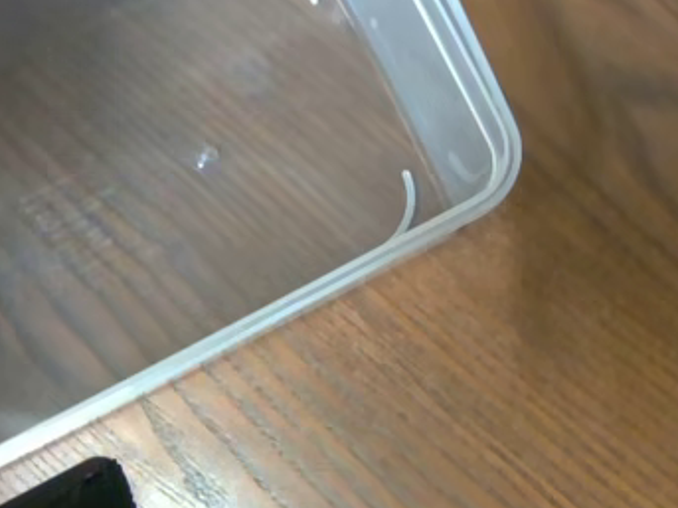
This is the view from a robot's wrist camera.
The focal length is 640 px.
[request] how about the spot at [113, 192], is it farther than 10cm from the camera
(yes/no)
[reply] Yes.
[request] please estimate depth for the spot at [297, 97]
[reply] It's 29.2cm away.
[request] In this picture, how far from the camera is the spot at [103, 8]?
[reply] Looks like 31.0cm.
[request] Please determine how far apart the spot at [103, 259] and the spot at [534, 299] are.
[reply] 18.6cm or so.
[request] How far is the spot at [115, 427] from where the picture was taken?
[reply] The spot at [115, 427] sits about 27.7cm away.
